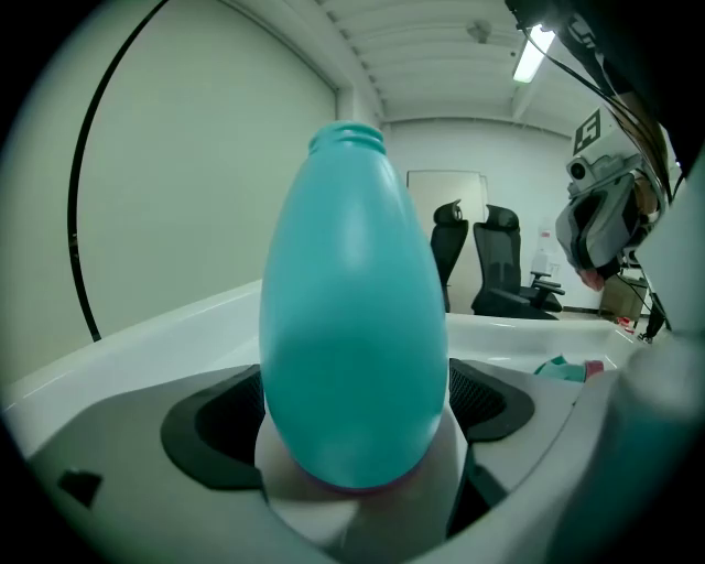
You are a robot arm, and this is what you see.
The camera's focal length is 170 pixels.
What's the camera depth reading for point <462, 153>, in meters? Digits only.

1.71

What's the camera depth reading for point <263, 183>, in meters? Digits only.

0.82

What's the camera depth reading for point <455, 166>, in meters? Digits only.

1.80

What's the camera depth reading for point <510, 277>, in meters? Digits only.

0.99

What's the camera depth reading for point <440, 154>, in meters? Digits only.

1.83

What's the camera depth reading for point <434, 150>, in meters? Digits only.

1.84

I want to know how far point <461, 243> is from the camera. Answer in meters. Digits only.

0.91

